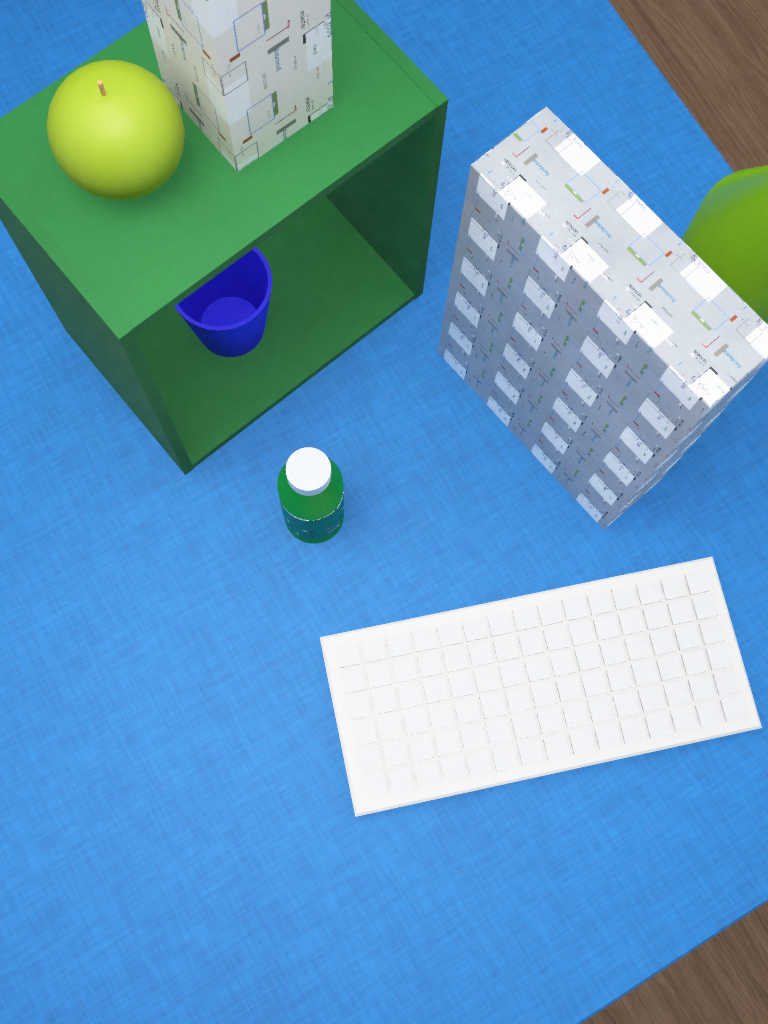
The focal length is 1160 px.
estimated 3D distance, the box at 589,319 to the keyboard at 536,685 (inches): 11.5
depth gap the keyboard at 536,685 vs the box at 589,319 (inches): 6.8
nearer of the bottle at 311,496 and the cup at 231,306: bottle
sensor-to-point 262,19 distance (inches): 22.3
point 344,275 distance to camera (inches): 36.6
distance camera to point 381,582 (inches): 34.5
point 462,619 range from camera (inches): 33.7
